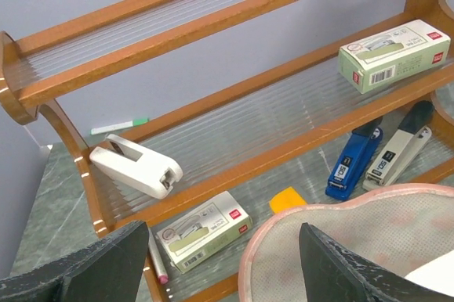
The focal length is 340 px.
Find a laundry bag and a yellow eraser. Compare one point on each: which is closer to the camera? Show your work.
Laundry bag: pixel (407, 222), depth ≈ 39.2 cm
Yellow eraser: pixel (287, 199), depth ≈ 46.0 cm
Depths: 39.2 < 46.0
Answer: laundry bag
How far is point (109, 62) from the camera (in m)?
0.249
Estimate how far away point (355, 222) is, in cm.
42.3
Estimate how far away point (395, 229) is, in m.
0.398
